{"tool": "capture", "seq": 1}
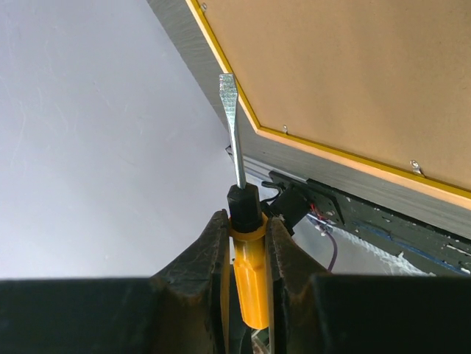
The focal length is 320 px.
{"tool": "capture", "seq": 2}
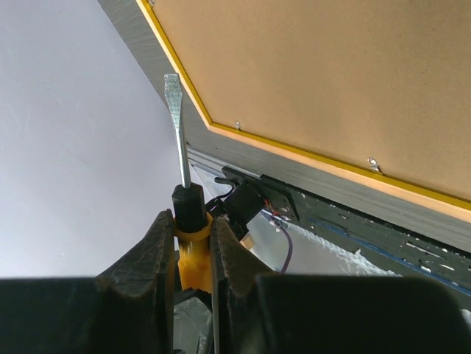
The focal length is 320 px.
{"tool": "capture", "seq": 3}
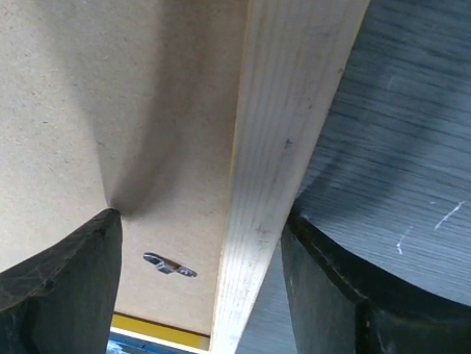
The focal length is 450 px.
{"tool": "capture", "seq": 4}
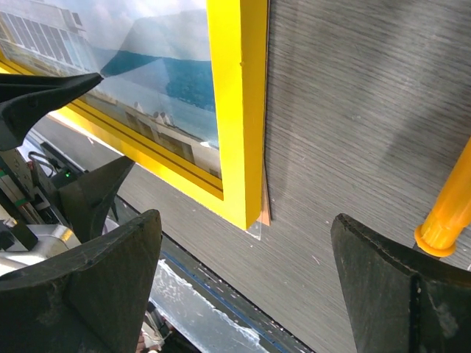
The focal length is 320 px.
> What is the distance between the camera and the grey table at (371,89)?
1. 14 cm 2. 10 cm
1.
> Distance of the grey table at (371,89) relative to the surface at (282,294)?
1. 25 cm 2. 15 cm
1.
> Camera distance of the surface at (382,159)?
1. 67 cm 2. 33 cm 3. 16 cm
3.
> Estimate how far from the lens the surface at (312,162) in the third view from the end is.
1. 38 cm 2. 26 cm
1.
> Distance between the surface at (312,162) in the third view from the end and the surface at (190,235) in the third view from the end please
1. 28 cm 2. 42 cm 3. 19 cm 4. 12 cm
1.
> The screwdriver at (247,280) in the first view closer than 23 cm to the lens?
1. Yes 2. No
1.
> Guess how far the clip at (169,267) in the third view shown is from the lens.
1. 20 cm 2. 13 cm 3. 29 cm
1.
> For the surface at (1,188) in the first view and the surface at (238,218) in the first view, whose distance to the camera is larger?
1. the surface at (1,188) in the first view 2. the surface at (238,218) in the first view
1.
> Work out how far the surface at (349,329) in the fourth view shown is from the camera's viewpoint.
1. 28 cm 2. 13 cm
1.
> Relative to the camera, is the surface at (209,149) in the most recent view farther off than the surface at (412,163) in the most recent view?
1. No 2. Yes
2.
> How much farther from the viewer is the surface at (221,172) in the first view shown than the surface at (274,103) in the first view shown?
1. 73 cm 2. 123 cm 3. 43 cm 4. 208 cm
3.
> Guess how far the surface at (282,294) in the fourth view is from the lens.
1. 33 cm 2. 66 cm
1.
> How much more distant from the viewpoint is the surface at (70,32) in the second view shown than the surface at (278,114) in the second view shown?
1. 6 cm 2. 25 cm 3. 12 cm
2.
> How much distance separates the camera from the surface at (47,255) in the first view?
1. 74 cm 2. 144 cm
1.
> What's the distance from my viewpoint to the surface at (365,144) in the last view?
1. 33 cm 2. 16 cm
2.
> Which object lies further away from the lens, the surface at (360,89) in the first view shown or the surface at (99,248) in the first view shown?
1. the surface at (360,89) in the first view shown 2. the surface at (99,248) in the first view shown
2.
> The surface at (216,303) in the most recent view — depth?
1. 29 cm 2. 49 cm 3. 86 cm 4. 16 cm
2.
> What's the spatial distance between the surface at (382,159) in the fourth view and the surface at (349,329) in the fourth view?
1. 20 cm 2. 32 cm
1.
